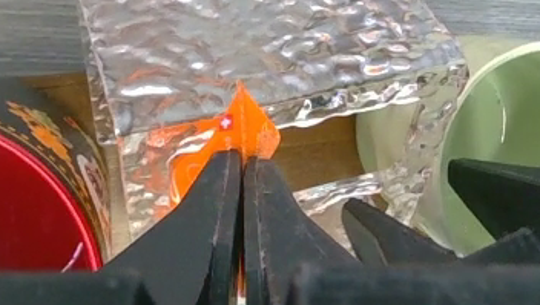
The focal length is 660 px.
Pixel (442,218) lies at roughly 228mm from the camera.
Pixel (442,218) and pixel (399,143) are 40mm apart.
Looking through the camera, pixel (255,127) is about 147mm away.
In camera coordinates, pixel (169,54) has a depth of 182mm.
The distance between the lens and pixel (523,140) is 303mm.
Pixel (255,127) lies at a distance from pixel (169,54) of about 47mm.
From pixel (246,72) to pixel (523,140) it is 176mm.
